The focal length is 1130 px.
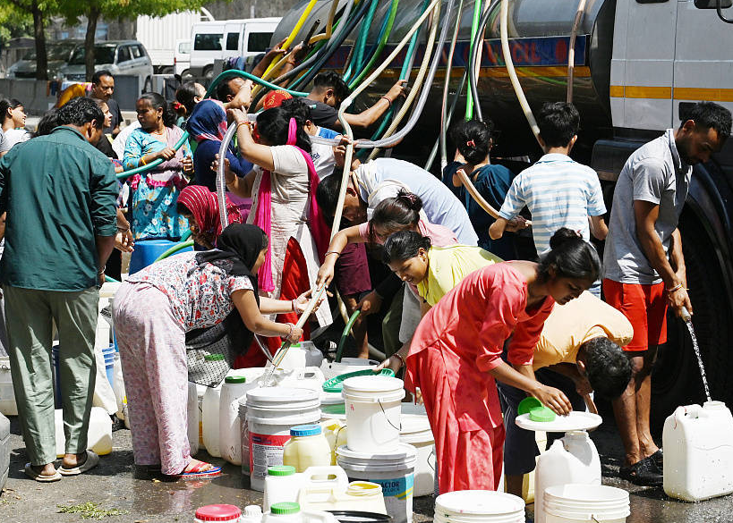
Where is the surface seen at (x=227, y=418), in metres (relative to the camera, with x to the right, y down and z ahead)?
(-0.72, 0.82, 5.91)

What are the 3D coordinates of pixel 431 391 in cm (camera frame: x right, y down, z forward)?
(27, 53, 469)

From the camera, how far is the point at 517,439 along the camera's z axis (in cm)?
501

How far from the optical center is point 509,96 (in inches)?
288

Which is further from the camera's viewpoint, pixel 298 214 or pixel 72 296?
pixel 298 214

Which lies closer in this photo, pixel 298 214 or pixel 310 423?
pixel 310 423

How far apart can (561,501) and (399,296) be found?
2398 millimetres

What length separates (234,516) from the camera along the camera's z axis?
448 cm

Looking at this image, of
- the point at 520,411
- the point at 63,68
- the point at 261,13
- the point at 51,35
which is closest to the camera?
the point at 520,411

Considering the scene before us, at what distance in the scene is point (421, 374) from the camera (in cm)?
473

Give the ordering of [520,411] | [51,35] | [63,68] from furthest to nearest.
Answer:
[51,35], [63,68], [520,411]

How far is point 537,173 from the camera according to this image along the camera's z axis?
5731 millimetres

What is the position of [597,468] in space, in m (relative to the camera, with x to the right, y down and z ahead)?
(0.96, 0.86, 4.75)

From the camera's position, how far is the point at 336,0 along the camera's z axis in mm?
8697

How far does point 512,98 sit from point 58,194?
3091 mm

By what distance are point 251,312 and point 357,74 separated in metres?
3.28

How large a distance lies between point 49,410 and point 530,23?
369 cm

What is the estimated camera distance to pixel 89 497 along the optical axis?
216 inches

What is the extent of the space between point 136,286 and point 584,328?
2.20 meters

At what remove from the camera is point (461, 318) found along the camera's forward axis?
4639mm

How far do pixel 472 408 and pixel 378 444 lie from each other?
1.95 feet

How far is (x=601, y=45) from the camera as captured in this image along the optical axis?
665 centimetres
